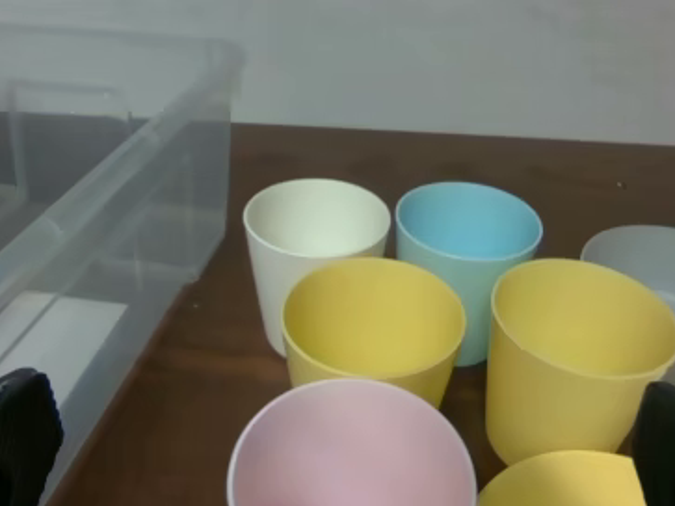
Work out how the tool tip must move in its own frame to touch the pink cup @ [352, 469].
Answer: right 0.005 metres / down 0.116 metres / forward 0.096 metres
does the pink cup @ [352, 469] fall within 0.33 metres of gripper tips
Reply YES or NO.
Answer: YES
